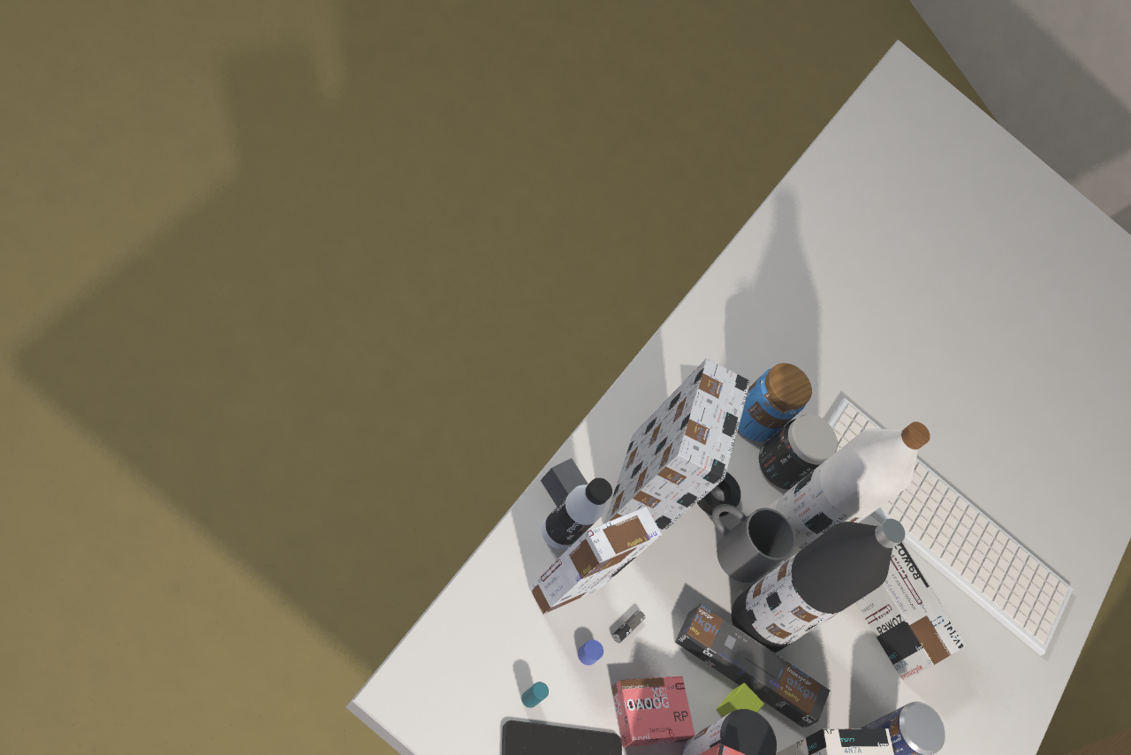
please estimate depth for the jar at 774,401
A rough figure will do. Reply in plain English. In this image, the depth of the jar at 774,401 is roughly 7 ft.
Could you estimate how far the block at 563,480 is from the camera? A rough figure will do. Reply in plain English. The distance between the camera and the block at 563,480 comes out to 6 ft.
What depth does the camera see the can at 913,729 at? A rough figure will do. Reply in plain English. The can at 913,729 is at a depth of 6 ft.
Which is more close to camera, the cube at 740,701 or the surface at 989,528? Reply in plain English. The nearer to the camera, of the cube at 740,701 and the surface at 989,528, is the cube at 740,701.
Of the two, the surface at 550,442 and the surface at 569,564, which is closest to the camera? Reply in plain English. Of the surface at 550,442 and the surface at 569,564, nearest the camera position is the surface at 569,564.
which is nearer, the surface at 681,351 or the surface at 133,519
Reply in plain English. Comparing how far the surface at 681,351 and the surface at 133,519 are from the camera, the nearer is the surface at 681,351.
From where the camera stands, is the surface at 567,180 or the surface at 539,746 closer? Reply in plain English. Of the two, the surface at 567,180 and the surface at 539,746, the one nearest the camera is the surface at 539,746.
